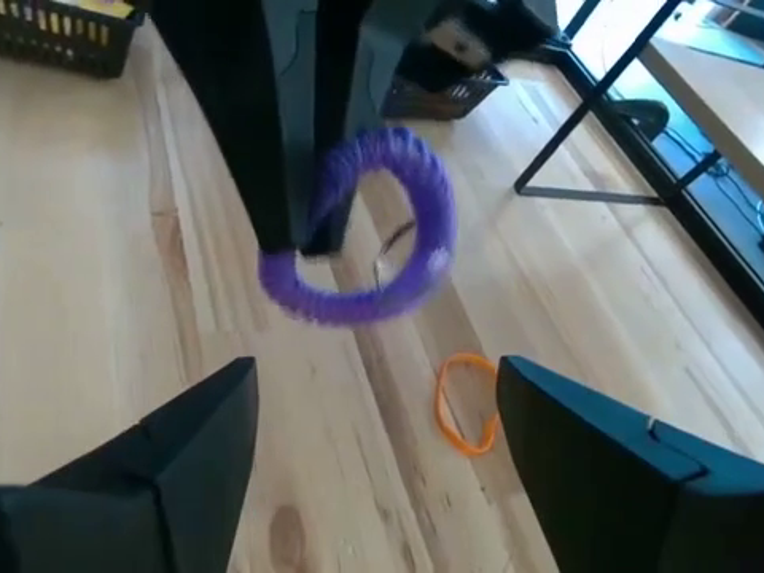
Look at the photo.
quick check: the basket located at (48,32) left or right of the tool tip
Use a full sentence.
To line up with the basket located at (48,32), the gripper must shift left.
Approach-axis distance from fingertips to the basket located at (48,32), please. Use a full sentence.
Moving straight along its axis, the tool tip reaches the level of the basket located at (48,32) after 0.254 m.
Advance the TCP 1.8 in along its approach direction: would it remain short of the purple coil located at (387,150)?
No
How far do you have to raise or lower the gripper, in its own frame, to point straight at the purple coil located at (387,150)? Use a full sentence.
The gripper's vertical error to the purple coil located at (387,150), expressed in its own frame, is 0.044 m up.
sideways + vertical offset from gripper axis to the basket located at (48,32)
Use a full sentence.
In gripper coordinates, pointing the fingers straight at the basket located at (48,32) calls for a shift of 0.191 m left and 0.091 m up.
